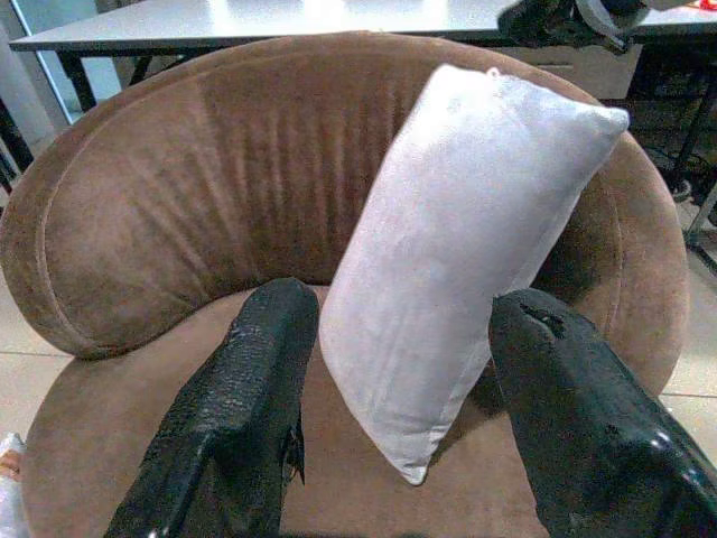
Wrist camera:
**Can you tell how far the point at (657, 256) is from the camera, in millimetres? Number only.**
479

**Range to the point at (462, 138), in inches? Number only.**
17.1

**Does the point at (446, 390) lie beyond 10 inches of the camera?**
yes

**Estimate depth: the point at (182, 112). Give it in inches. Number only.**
26.8

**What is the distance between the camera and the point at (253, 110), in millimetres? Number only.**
694

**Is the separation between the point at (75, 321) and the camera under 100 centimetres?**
yes

